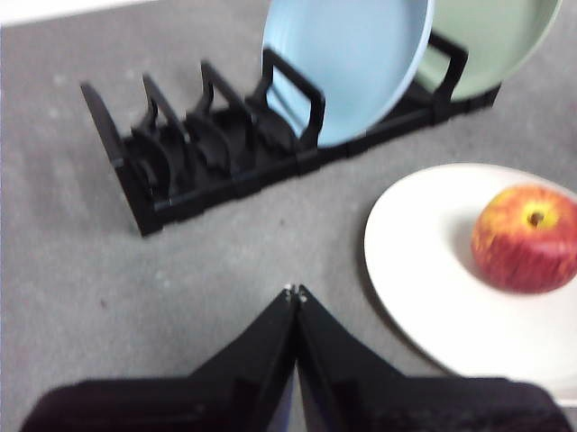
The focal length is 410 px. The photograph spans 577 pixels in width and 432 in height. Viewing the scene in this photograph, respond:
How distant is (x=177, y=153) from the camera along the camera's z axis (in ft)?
1.23

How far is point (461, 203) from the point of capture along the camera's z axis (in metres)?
0.35

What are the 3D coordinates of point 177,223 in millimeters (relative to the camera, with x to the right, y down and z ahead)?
(-100, 6, 346)

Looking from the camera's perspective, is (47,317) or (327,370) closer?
(327,370)

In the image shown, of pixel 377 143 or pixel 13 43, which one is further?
pixel 13 43

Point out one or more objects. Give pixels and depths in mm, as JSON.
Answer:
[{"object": "apple", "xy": [526, 238], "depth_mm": 264}]

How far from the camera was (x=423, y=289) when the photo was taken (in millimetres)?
298

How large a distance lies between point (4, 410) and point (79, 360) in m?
0.05

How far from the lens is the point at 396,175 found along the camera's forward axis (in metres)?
0.39

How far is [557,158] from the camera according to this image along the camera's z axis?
41.4 cm

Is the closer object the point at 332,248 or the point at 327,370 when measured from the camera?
the point at 327,370

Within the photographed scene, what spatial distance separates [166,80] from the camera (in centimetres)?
50.1

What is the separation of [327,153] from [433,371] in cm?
21.1

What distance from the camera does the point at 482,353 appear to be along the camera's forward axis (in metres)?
0.27

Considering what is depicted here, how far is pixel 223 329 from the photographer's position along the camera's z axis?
28.2 cm

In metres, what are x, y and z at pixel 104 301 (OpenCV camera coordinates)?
(-0.136, 0.061, 0.294)

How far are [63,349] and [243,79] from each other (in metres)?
0.36

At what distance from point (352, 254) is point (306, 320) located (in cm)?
22.9
